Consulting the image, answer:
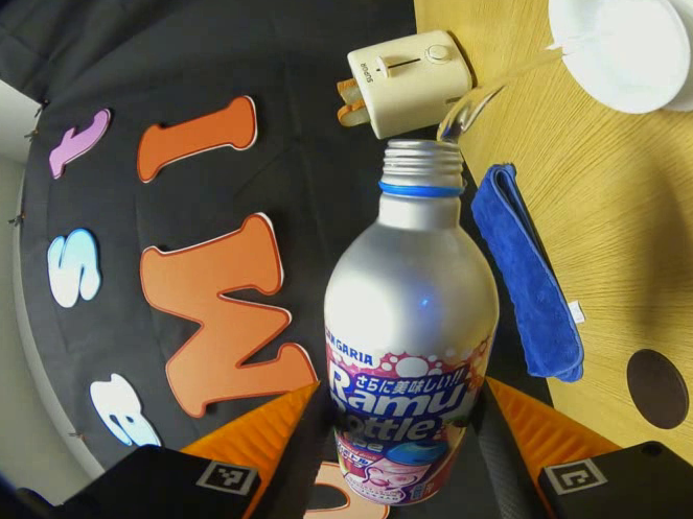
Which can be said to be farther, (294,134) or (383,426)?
(294,134)

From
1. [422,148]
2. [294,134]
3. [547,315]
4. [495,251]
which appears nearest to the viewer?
[422,148]

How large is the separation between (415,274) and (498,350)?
0.471m

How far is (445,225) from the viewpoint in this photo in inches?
3.81

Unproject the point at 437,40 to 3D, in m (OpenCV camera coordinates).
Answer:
(0.097, -0.300, 0.309)

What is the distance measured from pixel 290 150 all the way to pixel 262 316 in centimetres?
33.4

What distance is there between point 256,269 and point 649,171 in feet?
1.799

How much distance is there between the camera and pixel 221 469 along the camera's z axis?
0.241ft

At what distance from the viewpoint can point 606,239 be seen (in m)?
0.196

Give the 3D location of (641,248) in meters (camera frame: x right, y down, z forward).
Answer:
(0.192, -0.007, 0.157)

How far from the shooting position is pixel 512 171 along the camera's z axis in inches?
13.29

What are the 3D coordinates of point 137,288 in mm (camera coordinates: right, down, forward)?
(-444, 71, 603)

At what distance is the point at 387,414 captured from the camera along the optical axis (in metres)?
0.100

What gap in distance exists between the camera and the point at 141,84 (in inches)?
20.36

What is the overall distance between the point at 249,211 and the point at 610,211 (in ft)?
1.819

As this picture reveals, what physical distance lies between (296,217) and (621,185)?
0.495m

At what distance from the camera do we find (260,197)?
597 millimetres

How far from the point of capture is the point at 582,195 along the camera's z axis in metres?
0.211

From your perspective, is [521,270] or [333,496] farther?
[333,496]

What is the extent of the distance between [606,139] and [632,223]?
0.067 m

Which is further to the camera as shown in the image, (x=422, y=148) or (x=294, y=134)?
(x=294, y=134)

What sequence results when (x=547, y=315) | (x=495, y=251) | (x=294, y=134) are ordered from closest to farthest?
(x=547, y=315) < (x=495, y=251) < (x=294, y=134)

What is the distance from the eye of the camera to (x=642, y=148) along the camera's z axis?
0.123 meters
